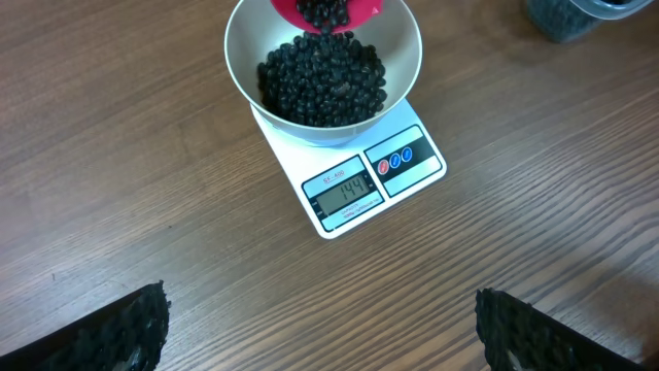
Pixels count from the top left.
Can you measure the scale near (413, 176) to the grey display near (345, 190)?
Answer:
0.072 m
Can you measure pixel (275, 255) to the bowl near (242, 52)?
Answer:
0.193 m
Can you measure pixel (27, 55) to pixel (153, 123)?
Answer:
0.174 m
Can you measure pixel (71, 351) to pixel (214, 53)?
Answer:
0.388 m
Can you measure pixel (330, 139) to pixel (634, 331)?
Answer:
0.355 m
